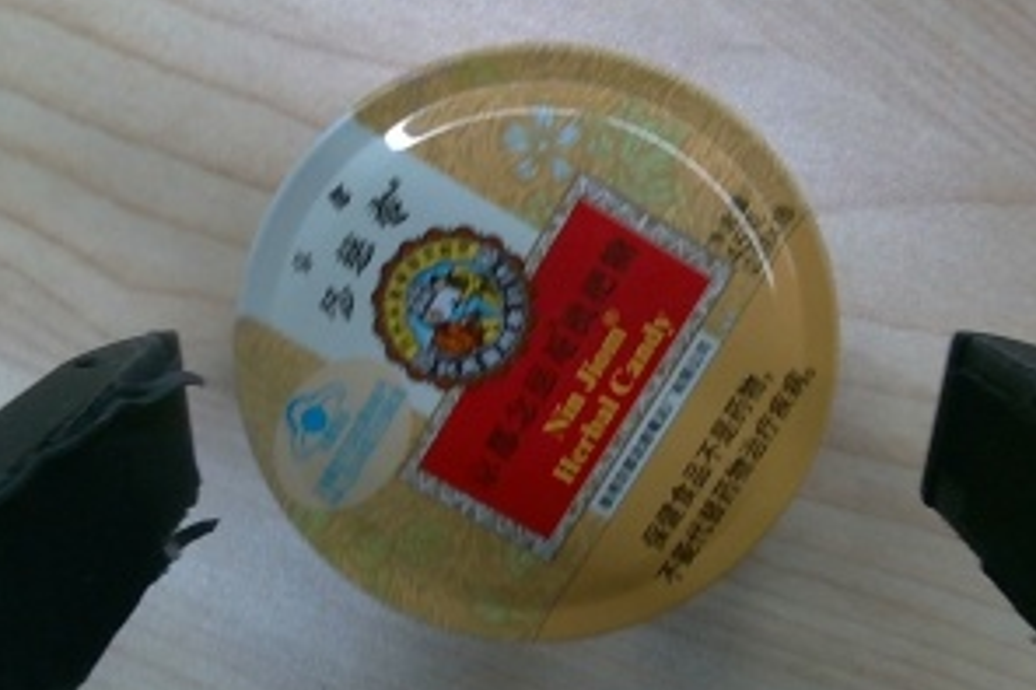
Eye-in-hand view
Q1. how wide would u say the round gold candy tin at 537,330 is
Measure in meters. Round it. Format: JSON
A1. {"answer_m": 0.07}

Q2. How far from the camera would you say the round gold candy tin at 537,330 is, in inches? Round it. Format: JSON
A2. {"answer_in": 3}

